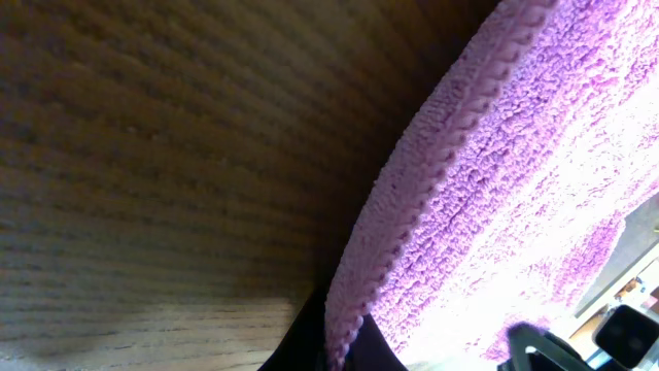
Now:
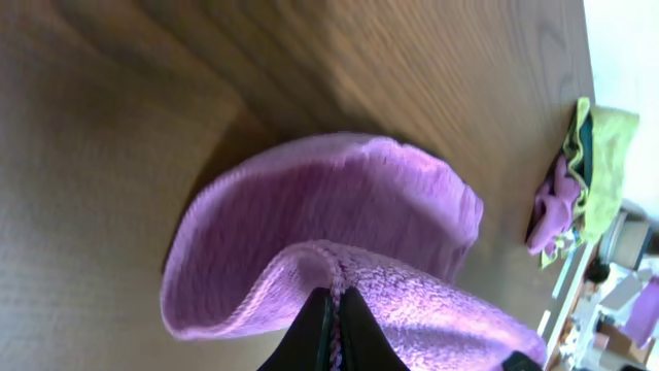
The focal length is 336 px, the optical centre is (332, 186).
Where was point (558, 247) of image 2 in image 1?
out of view
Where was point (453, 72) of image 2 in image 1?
out of view
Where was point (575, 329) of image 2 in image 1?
[636, 289]
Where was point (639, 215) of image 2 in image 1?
out of view
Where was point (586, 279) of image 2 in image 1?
out of view
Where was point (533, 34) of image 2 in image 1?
out of view
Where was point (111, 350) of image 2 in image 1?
hidden
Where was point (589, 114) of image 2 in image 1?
out of view
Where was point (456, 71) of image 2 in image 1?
out of view
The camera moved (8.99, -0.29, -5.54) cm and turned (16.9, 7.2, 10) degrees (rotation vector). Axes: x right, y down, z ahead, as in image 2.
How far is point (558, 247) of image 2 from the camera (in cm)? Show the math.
In image 1: out of view, so can't triangulate
Depth ≈ 59.9 cm
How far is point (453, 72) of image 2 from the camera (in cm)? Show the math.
In image 1: out of view, so can't triangulate
Depth ≈ 26.4 cm
